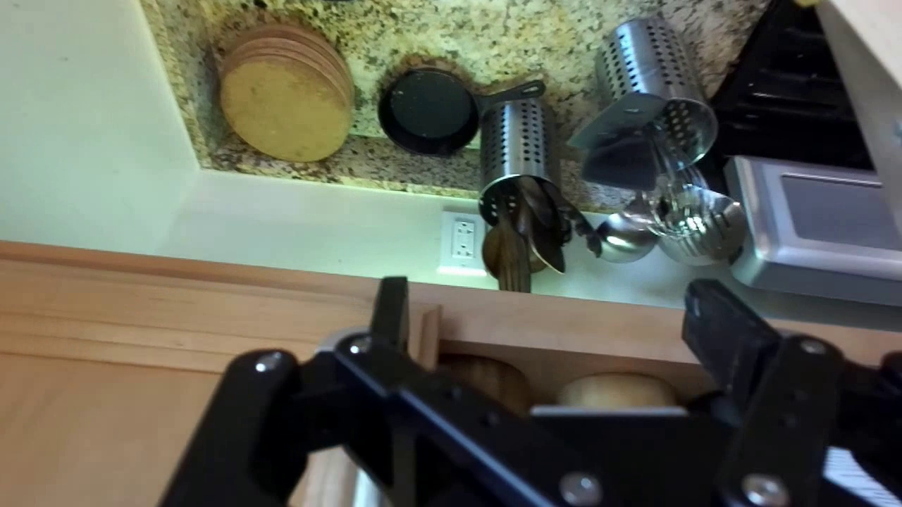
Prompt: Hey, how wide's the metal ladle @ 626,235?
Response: 7.7 cm.

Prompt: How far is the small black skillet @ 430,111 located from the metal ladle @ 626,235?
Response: 36.2 cm.

